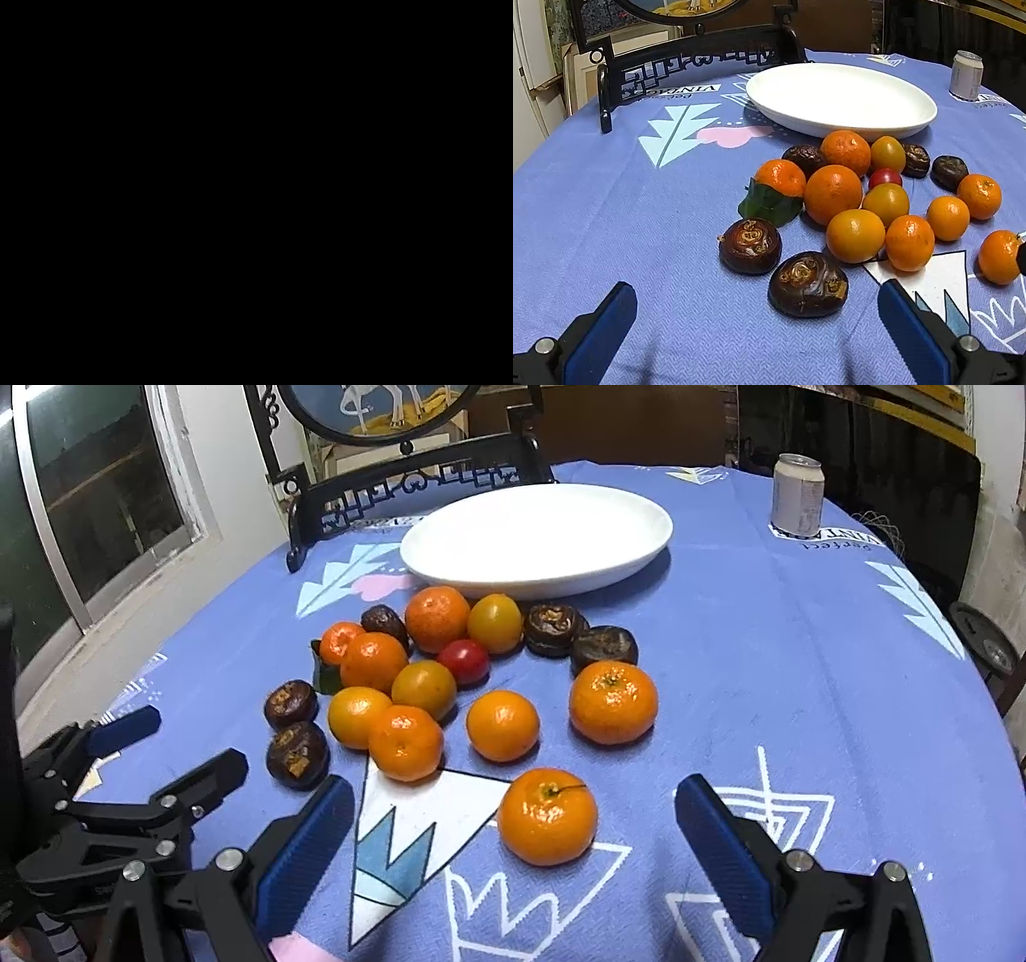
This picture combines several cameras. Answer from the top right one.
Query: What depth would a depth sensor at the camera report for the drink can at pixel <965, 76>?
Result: 402 mm
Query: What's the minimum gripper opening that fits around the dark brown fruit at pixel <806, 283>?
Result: 46 mm
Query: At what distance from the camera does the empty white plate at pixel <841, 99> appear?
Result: 391 mm
